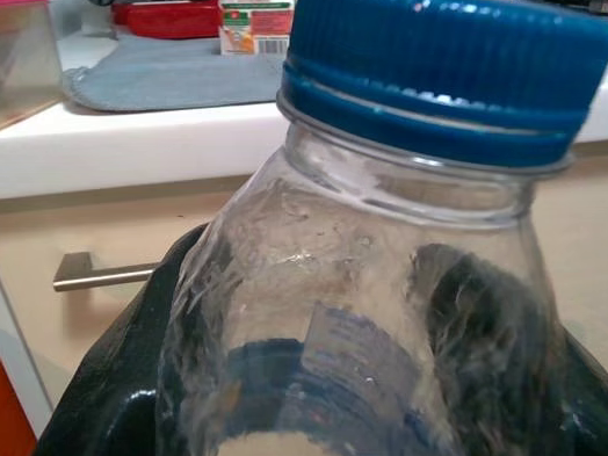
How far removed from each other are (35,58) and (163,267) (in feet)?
0.857

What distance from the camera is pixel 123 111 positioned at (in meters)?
0.267

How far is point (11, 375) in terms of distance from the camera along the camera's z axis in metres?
0.323

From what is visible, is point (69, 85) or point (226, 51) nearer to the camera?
point (69, 85)

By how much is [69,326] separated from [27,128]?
0.137m

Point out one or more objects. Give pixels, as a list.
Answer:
- blue-capped bottle [402, 279]

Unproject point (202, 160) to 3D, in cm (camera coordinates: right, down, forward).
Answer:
(-5.7, -3.8, 26.1)

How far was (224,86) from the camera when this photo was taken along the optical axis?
29.6cm

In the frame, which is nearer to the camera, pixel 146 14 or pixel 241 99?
pixel 241 99

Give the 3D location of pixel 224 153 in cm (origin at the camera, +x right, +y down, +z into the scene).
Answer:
(-4.5, -4.2, 26.2)

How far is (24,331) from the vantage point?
30.9 cm

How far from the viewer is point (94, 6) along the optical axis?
63.4cm

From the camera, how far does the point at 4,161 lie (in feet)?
0.785

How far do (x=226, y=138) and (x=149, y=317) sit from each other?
0.653 ft

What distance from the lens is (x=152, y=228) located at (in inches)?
11.23

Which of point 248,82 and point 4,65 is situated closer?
point 4,65

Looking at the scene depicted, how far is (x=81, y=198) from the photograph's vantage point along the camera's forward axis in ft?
0.871
